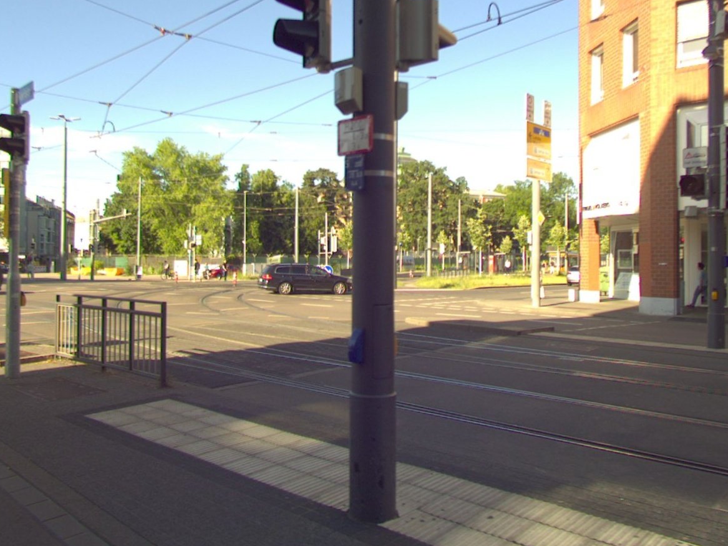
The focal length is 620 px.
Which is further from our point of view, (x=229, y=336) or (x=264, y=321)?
(x=264, y=321)

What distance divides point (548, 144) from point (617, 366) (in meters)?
15.1

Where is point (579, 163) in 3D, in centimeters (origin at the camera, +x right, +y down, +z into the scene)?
(927, -457, 2685)

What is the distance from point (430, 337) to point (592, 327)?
562cm

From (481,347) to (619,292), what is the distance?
19.5 meters

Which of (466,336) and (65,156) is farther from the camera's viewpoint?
(65,156)

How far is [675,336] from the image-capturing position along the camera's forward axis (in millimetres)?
14238

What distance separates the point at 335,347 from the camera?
11.2 metres

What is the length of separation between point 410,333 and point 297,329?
2617mm

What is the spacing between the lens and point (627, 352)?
10.5 metres

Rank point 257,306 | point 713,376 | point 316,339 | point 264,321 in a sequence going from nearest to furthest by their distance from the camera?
point 713,376 < point 316,339 < point 264,321 < point 257,306

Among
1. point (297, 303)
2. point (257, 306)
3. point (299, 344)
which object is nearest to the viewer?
point (299, 344)

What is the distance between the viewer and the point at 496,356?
10.1 metres

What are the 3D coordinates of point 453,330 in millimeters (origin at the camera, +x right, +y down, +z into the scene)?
(1929, 1190, 13505)

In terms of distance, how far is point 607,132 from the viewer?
78.1 ft

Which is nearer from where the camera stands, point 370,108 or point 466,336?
point 370,108

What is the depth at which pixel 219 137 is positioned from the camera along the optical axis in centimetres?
2427

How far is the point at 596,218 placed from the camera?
23.2 m

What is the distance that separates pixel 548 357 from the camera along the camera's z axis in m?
10.1

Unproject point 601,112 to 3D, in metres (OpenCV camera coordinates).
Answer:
(9.01, -5.93, 23.69)

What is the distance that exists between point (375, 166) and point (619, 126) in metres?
22.3

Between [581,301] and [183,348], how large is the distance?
61.8 ft

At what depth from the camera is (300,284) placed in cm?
2913
